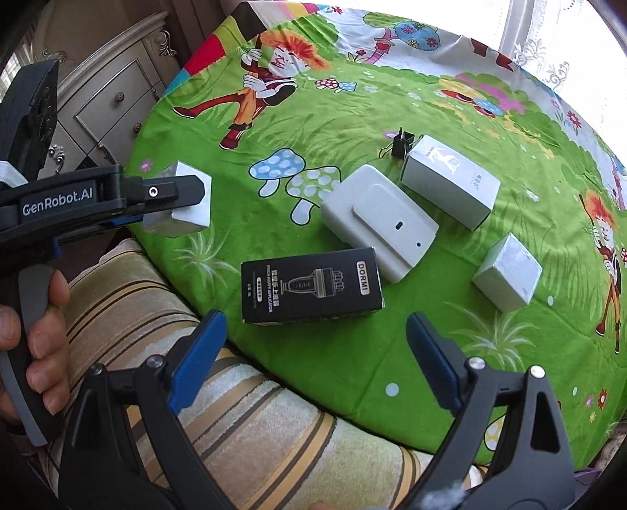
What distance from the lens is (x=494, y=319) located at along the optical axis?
0.491 ft

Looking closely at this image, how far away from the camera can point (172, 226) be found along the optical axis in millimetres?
136

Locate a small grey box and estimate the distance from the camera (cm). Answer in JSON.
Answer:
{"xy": [508, 279], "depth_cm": 13.0}

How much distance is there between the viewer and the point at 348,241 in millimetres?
179

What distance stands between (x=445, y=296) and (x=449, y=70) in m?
0.433

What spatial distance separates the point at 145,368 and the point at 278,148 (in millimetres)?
231

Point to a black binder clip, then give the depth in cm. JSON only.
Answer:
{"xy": [402, 143], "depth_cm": 20.7}

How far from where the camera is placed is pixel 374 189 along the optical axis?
177 mm

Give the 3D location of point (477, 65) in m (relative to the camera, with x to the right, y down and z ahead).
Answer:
(0.317, -0.353, 0.297)

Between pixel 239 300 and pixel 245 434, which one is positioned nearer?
pixel 245 434

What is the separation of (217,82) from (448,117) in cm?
32.2

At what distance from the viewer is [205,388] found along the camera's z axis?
10.9 cm

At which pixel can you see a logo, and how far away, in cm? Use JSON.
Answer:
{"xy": [445, 159], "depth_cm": 17.5}

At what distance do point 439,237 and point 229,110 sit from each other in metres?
0.288

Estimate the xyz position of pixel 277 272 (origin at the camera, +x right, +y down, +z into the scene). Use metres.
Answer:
(-0.023, 0.017, 0.141)

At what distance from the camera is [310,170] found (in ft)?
0.732

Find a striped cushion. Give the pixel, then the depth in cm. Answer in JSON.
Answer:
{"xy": [243, 412], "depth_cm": 10.5}

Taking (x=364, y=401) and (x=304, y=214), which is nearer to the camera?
(x=364, y=401)

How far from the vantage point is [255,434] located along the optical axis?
0.096 meters

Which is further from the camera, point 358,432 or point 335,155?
point 335,155

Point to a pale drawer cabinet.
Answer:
(110, 98)

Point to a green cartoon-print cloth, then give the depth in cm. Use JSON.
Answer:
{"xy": [353, 118], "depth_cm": 25.5}

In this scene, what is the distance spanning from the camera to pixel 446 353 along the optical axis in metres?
0.074
